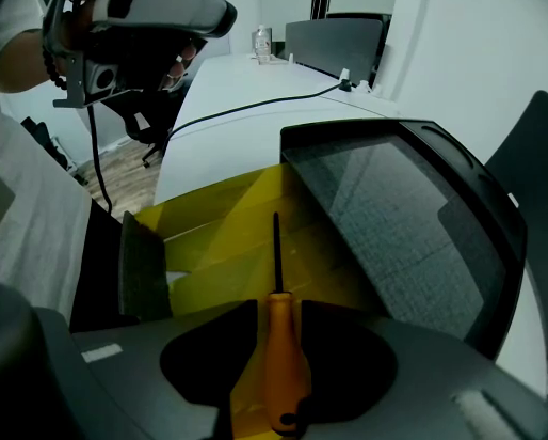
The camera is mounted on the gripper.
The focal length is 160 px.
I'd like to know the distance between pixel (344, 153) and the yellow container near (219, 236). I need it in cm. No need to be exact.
14 centimeters
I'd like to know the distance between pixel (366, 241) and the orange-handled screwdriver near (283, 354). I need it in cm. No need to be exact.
9 centimeters
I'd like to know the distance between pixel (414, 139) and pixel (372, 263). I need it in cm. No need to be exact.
16 centimeters
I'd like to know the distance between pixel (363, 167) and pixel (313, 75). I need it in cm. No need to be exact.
72 centimeters
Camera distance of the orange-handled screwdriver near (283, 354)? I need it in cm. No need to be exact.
9 centimeters
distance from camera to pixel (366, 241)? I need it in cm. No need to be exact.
8 centimeters
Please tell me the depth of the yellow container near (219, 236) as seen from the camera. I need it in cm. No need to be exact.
15 centimeters
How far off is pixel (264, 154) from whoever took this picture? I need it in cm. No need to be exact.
23 centimeters
